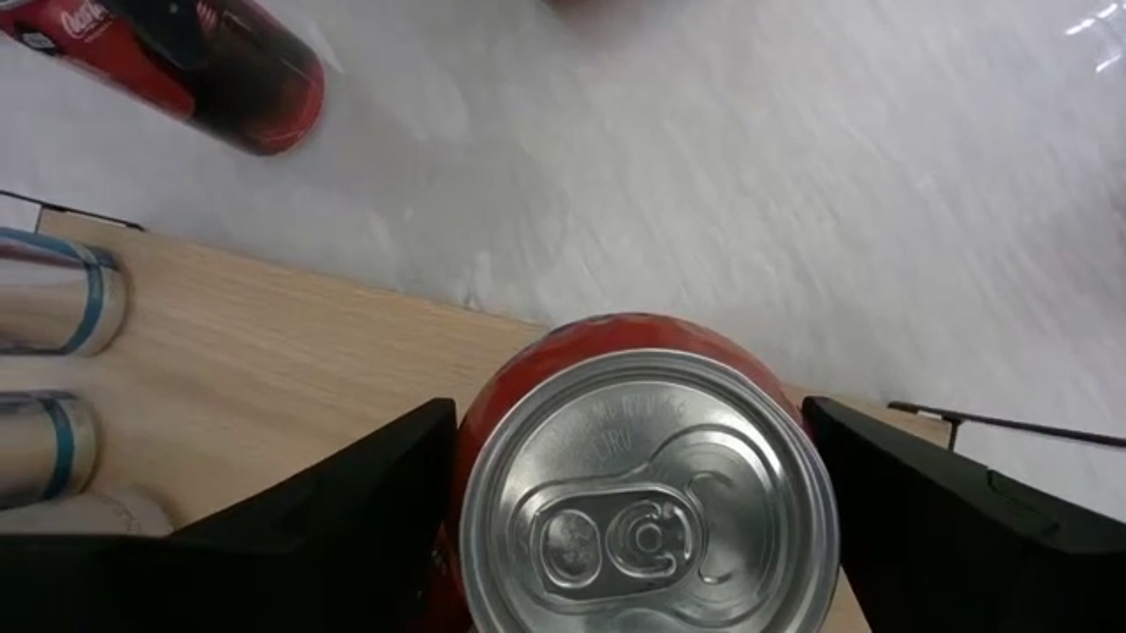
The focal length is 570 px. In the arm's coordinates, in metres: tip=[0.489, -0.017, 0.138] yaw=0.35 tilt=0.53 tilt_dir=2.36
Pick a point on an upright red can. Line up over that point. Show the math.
Upright red can: at (643, 510)
Spot straight below the gripper: (620, 421)
Offset right in the image ≈ 0.008 m
Offset up in the image ≈ -0.011 m
Image right, in the arm's axes = (cos(yaw), sin(yaw)) = (cos(0.35), sin(0.35)) = (0.939, 0.343)
Image up, in the arm's axes = (-sin(yaw), cos(yaw)) = (-0.343, 0.939)
Move = offset right × image right + offset up × image up = 0.008 × (0.939, 0.343) + (-0.011) × (-0.343, 0.939) = (0.011, -0.008) m
Goal = tip + move = (0.489, -0.017) + (0.011, -0.008) = (0.500, -0.025) m
Length of the move = √(0.011² + (-0.008)²) = 0.014 m
Lined up to begin with (within 0.02 m)? 0.014 < 0.02, so yes
